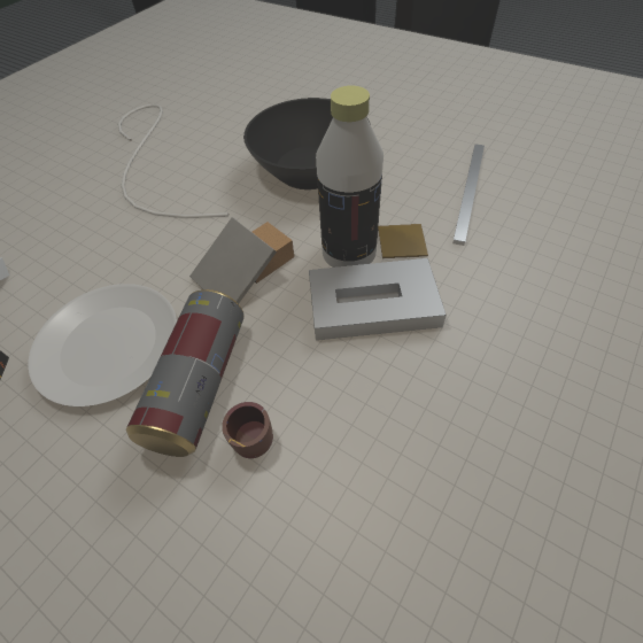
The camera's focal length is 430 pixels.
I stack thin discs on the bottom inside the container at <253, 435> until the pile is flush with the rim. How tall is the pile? Around 28 millimeters.
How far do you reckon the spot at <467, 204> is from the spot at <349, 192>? Around 190 millimeters.
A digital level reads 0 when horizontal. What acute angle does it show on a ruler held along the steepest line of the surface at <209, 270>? Around 30°.
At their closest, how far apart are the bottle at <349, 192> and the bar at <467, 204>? Around 83 millimeters.
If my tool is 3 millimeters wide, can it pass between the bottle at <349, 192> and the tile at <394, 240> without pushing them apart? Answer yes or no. Yes.
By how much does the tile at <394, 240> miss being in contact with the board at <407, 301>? Around 20 millimeters.
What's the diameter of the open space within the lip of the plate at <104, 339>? Around 131 millimeters.
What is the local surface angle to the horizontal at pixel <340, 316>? Around 0°.
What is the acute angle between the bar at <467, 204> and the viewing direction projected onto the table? Around 22°.
